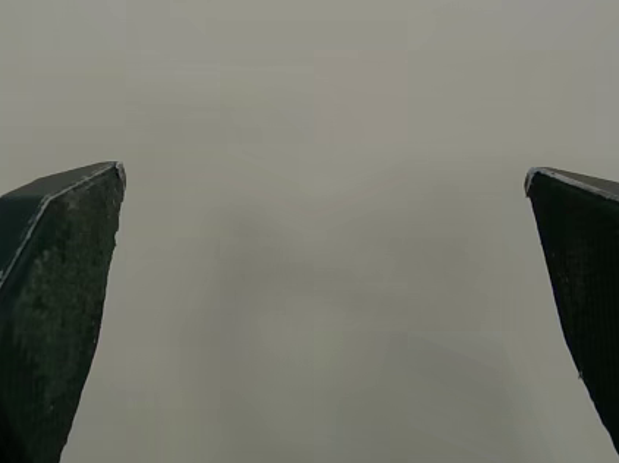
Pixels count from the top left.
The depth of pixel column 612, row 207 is 73 mm.
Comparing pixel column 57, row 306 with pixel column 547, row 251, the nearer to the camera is pixel column 57, row 306.
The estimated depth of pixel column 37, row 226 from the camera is 67 mm.
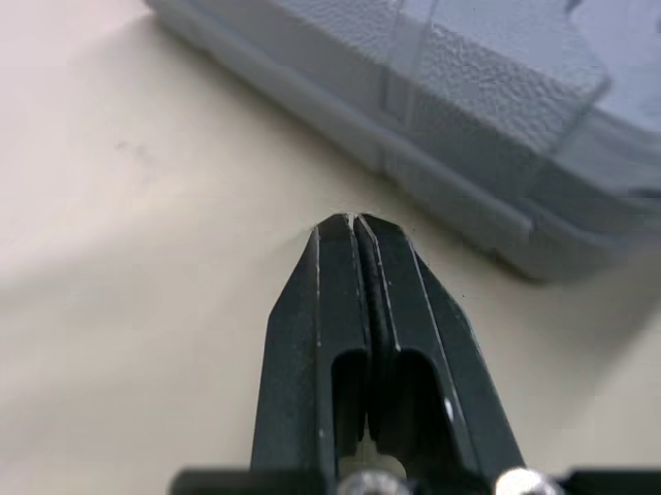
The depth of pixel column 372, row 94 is 84 mm.
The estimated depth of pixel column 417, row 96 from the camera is 75 mm.
